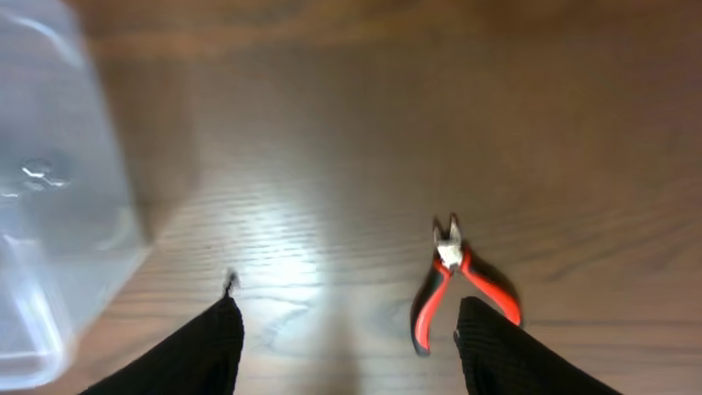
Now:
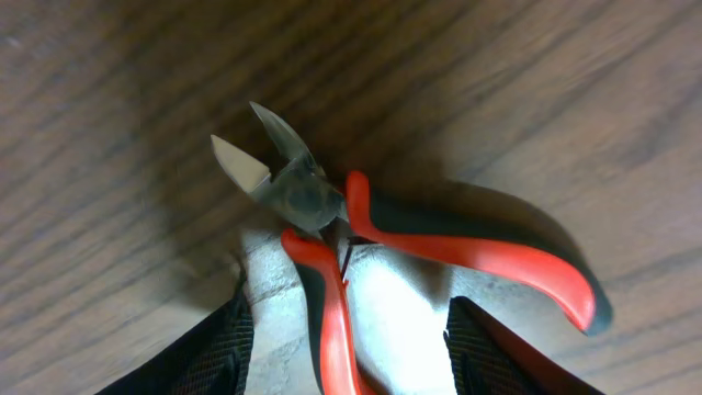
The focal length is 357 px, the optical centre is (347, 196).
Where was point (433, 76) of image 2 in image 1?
[503, 232]
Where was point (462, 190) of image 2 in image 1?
[495, 268]
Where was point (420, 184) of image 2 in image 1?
[483, 261]
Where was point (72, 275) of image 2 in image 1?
[359, 245]
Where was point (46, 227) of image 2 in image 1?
[364, 227]
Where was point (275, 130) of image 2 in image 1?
[452, 229]
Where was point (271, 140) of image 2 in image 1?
[448, 231]
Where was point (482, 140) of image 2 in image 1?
[508, 256]
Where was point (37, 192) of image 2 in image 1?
[371, 217]
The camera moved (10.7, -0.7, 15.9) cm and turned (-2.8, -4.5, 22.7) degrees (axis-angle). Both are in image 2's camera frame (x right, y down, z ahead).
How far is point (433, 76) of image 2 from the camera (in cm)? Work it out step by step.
Match in image 1: (503, 232)
Lens distortion: small
With the camera's turn undone = (503, 232) rotated by (2.8, 4.5, -22.7) degrees = (536, 145)
Shift in x = 536 - 433 = 103 px
Pixels from centre = 536 - 347 = 189 px
Depth = (focal length * move right - pixels from centre * move ahead) / shift = (357 * 10.7 - 189 * 15.9) / 103 = (3819.9 - 3005.1) / 103 = 814.8 / 103 = 7.9 cm
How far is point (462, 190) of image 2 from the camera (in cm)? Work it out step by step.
Match in image 1: (495, 268)
Lens distortion: small
With the camera's turn undone = (495, 268) rotated by (2.8, 4.5, -22.7) degrees = (541, 183)
Shift in x = 541 - 462 = 79 px
Pixels from centre = 541 - 347 = 194 px
Depth = (focal length * move right - pixels from centre * move ahead) / shift = (357 * 10.7 - 194 * 15.9) / 79 = (3819.9 - 3084.6) / 79 = 735.3 / 79 = 9.3 cm
